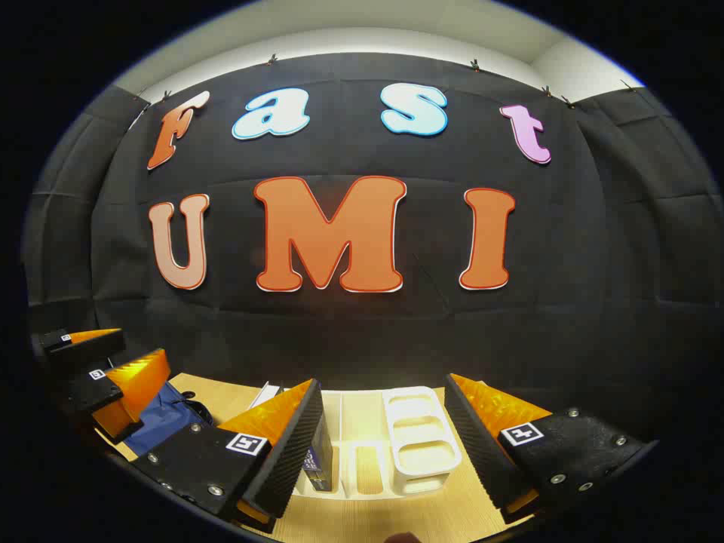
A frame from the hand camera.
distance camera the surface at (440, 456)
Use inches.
10.2

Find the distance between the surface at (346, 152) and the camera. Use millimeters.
505

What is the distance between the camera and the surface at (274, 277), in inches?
22.1

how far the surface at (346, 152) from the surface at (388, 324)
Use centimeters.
48.9

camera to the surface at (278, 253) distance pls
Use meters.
0.546

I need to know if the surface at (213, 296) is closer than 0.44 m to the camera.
no

